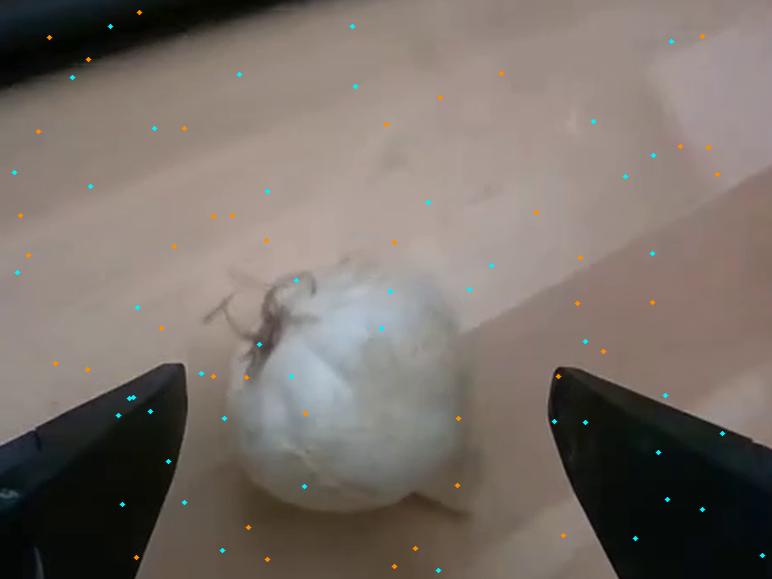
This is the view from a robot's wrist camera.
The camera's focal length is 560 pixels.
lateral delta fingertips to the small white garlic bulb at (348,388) left by 2 millimetres
